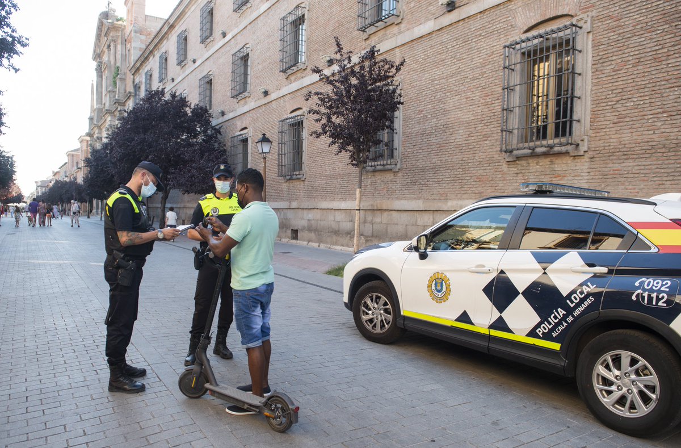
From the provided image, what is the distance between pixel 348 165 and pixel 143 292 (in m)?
8.89

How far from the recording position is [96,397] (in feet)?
12.9

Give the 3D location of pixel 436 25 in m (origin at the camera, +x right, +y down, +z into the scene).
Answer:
(2.48, -5.12, 12.70)

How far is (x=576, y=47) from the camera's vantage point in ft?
31.6

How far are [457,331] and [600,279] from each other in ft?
4.73

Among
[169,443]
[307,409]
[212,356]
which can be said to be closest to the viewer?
[169,443]

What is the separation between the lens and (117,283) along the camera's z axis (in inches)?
159

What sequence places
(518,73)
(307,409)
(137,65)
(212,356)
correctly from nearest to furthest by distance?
(307,409) < (212,356) < (518,73) < (137,65)

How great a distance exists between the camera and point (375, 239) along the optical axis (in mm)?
14680

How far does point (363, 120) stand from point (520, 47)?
3.72 meters

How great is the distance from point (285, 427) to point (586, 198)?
2.98 meters

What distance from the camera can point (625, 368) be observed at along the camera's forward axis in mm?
3469

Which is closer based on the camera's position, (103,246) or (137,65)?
(103,246)

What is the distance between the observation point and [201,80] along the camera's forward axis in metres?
28.2

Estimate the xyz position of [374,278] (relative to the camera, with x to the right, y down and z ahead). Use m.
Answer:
(0.40, 0.65, 5.85)

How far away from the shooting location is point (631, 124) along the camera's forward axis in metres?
8.78

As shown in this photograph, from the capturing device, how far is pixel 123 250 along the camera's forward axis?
13.3ft

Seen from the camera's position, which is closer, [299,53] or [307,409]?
[307,409]

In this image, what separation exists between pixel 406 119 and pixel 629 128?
232 inches

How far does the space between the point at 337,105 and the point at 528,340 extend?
8510 mm

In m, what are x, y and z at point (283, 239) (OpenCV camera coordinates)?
(-2.33, 0.65, 20.14)

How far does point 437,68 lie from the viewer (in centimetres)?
1266

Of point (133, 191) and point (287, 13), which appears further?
point (287, 13)
